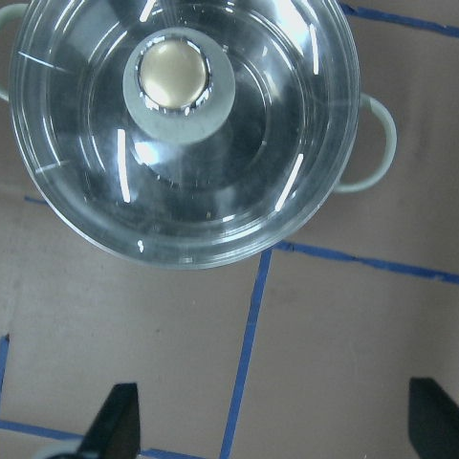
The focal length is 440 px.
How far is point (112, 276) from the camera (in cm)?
45.2
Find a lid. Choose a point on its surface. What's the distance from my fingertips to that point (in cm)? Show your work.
Where the fingertips would meet: pixel (270, 389), depth ~ 16.0 cm
Lid: pixel (185, 128), depth ~ 27.4 cm
Ahead = object depth - fingertip depth = 27.4 - 16.0 = 11.4 cm
Right of the fingertips ~ -4.4 cm
Down from the fingertips ~ -12.0 cm
Straight-line distance = sqrt(ahead**2 + right**2 + down**2) = sqrt(11.4**2 + (-4.4)**2 + (-12.0)**2) = 17.1 cm
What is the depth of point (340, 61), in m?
0.314
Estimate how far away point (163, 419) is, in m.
0.462
